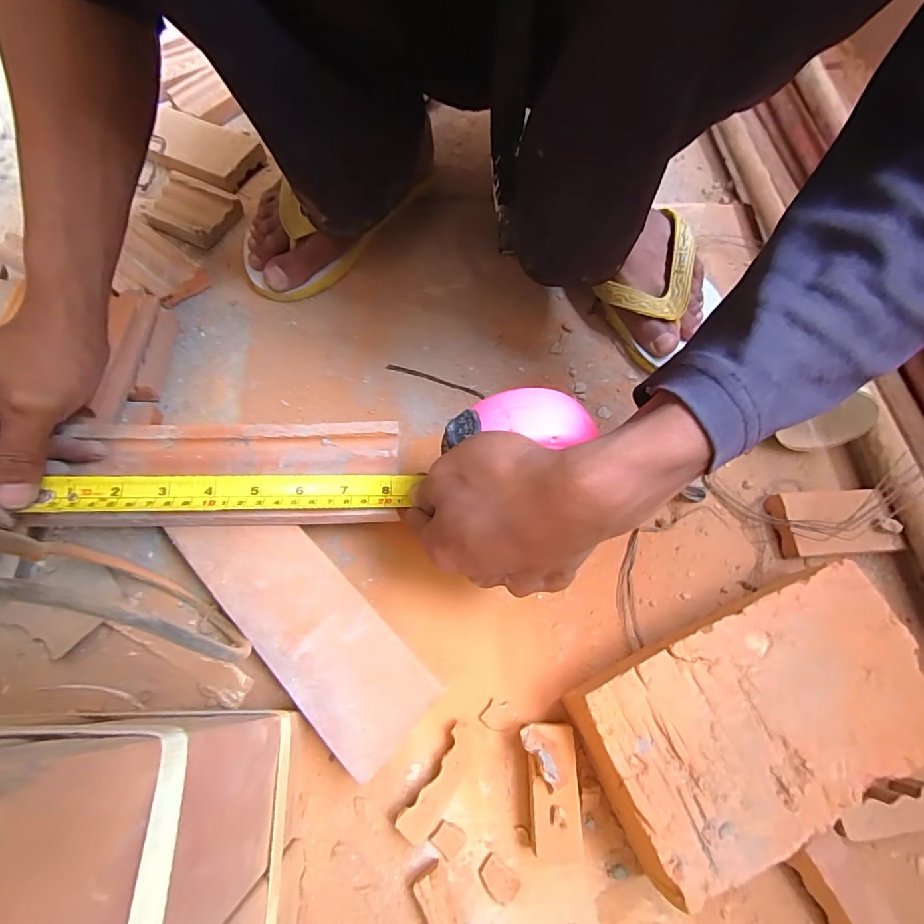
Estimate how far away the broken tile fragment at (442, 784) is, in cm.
26.0
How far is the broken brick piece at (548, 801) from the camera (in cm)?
25.5
